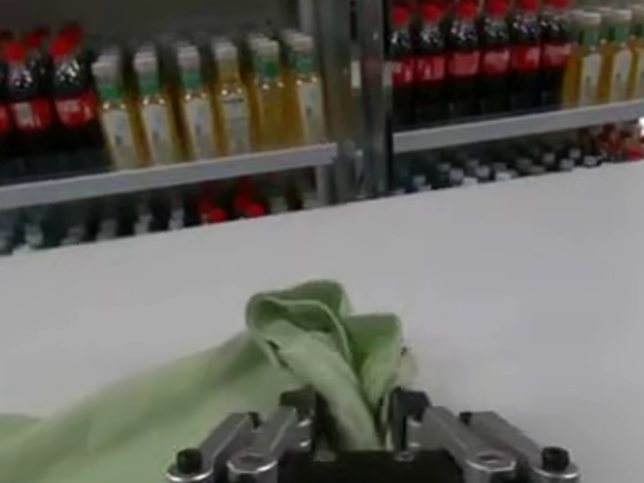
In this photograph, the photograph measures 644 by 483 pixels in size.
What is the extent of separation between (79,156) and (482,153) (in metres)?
0.953

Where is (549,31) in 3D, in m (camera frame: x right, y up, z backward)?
(0.473, 0.436, -1.168)

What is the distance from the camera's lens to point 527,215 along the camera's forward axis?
535mm

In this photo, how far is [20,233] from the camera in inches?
46.31

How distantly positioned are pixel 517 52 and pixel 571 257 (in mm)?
841

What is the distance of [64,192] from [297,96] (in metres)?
0.471

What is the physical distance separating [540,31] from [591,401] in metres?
1.052

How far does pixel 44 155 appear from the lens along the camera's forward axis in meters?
1.019

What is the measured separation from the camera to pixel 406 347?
1.169ft

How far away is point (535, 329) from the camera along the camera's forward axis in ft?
1.205

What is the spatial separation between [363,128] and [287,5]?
0.522 metres

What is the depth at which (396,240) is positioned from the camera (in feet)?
1.653

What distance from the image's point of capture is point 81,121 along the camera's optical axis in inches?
39.61

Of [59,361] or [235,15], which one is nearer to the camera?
[59,361]

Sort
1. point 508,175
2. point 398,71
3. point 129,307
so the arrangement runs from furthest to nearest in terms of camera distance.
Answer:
1. point 508,175
2. point 398,71
3. point 129,307

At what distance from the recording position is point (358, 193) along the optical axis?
1081mm

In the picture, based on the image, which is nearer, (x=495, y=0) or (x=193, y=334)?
(x=193, y=334)

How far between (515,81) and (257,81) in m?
0.549

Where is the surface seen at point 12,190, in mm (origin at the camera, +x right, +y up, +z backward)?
(-556, 91, -993)

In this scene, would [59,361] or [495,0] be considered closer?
[59,361]

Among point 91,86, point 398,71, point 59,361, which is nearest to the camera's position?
point 59,361

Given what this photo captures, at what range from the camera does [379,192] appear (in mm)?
1051

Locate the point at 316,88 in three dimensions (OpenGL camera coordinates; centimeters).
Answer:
(-1.1, 29.5, -108.4)
